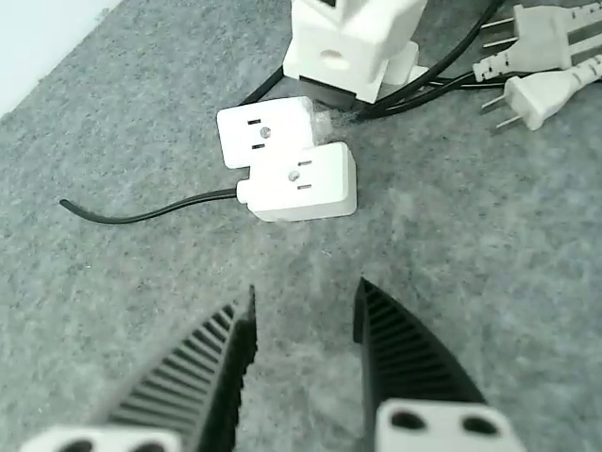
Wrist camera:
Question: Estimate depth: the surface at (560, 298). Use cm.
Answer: 16.0 cm

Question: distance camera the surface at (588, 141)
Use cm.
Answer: 18.1 cm

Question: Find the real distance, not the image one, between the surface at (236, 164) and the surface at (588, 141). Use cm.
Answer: 15.9 cm

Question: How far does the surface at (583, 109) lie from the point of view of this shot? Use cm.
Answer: 18.8 cm

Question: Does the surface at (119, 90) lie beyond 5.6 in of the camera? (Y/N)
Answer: Y

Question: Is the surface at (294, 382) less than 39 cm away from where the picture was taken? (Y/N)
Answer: Y

